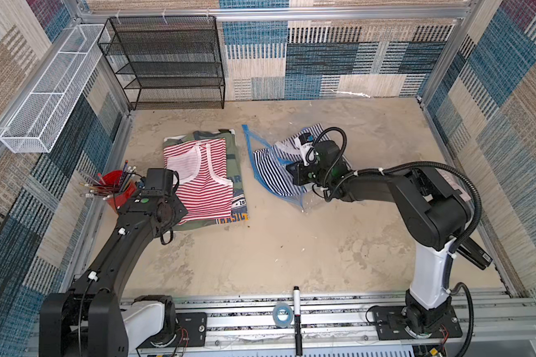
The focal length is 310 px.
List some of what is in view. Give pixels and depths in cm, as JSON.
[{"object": "black mesh shelf rack", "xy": [158, 59], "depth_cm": 111.1}, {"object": "pens in red cup", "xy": [100, 190], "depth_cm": 87.1}, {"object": "blue tape roll", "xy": [281, 310], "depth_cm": 77.6}]
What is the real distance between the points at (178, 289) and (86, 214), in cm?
41.4
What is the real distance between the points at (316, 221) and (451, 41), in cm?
74.9
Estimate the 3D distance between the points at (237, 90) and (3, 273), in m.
0.858
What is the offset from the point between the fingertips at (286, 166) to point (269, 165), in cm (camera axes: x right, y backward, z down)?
-5.3, -4.4, 0.2
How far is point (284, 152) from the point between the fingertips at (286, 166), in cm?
8.0
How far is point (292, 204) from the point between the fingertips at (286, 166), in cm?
12.4
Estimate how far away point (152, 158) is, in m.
1.074
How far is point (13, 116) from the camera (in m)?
0.669
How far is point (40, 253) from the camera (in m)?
0.788
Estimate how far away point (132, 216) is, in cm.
57.9
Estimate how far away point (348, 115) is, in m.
1.188
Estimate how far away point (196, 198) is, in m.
0.930
